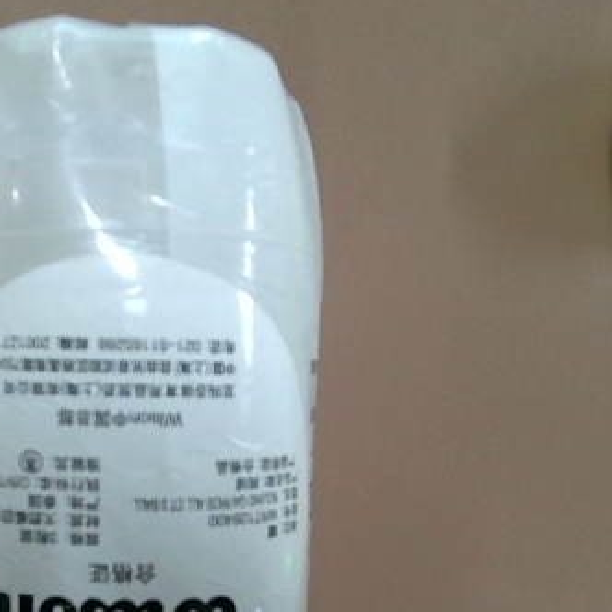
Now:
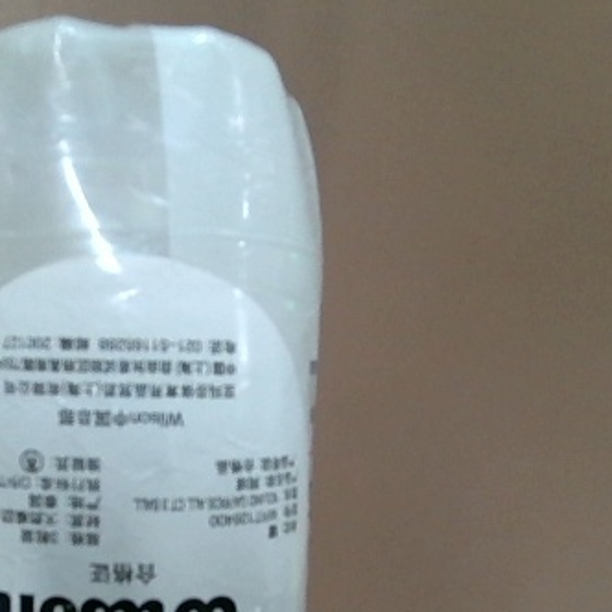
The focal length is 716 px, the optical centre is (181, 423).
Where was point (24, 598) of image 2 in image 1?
moved
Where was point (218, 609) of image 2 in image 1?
moved
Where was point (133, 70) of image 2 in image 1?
moved
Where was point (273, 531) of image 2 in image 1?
moved
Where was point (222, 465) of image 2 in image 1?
moved
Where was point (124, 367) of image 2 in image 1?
moved
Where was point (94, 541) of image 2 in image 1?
moved
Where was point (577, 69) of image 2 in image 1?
out of view
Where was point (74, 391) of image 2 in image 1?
moved
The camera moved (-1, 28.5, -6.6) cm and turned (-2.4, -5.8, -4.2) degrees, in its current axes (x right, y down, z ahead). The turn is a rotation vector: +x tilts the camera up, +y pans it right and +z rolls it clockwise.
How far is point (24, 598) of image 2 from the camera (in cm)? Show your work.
Match in image 1: it moved, so can't triangulate
Depth by eye ~ 11.1 cm
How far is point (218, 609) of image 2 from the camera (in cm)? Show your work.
Match in image 1: it moved, so can't triangulate
Depth by eye ~ 11.4 cm
